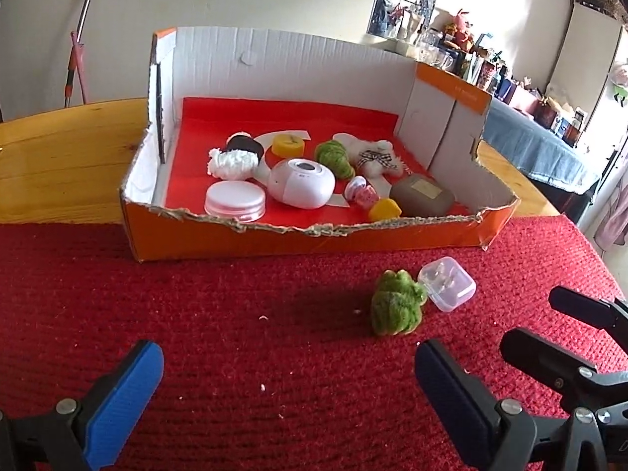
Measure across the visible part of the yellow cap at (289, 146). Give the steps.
True span ≈ 3.0 cm
Edges: (271, 144), (304, 149)
Apparent span = √((304 − 271)² + (149 − 144)²) = 33 px
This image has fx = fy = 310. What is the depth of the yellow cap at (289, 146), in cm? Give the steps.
Depth = focal length × true span ÷ apparent span = 310 × 3.0 ÷ 33 = 28.2 cm
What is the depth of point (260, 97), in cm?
29.9
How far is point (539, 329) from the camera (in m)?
0.176
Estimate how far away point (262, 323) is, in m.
0.153
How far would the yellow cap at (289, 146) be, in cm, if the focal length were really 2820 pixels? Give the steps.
Depth = focal length × true span ÷ apparent span = 2820 × 3.0 ÷ 33 = 256.4 cm
